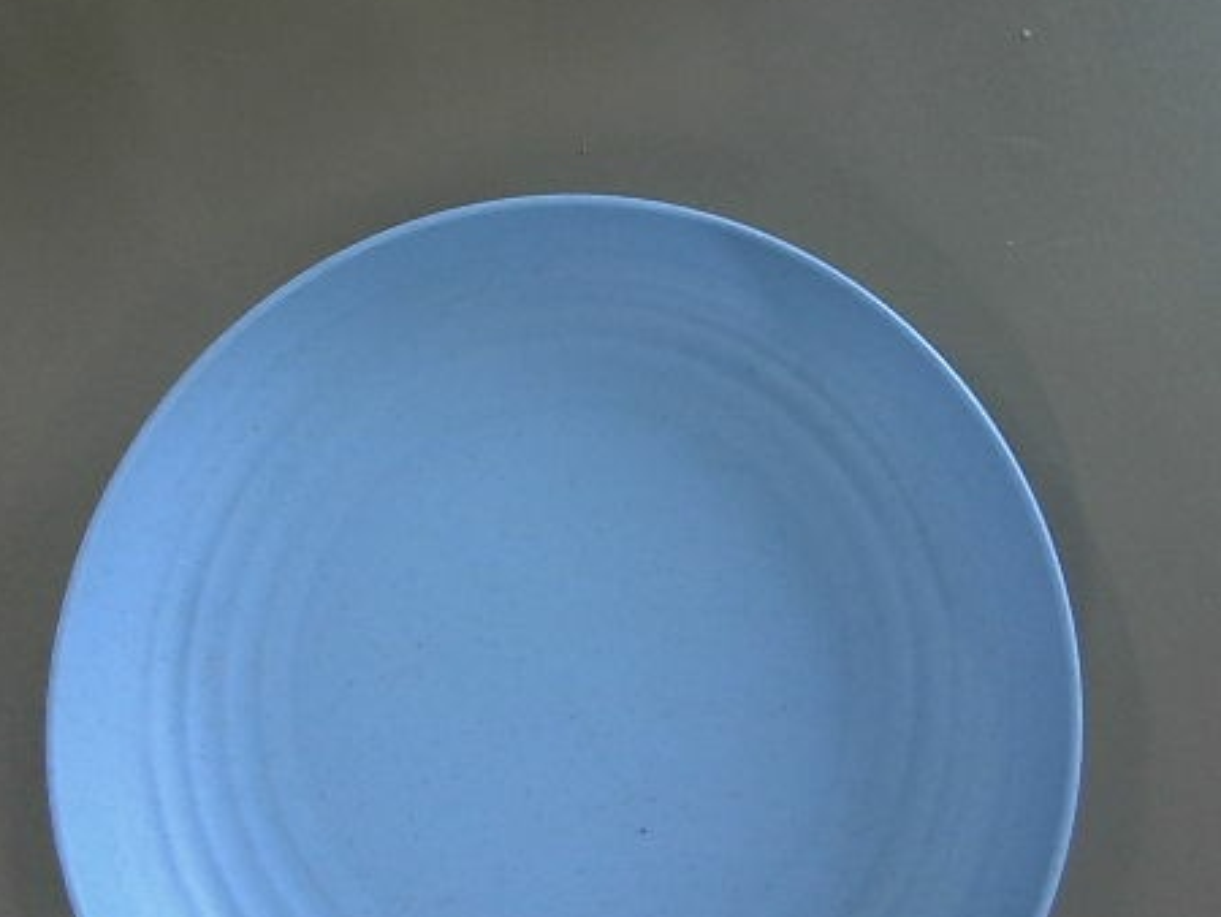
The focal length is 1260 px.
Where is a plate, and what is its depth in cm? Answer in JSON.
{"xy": [568, 584], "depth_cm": 30.5}
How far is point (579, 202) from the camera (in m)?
0.30
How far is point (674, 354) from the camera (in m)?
0.31
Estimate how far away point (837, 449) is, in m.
0.31
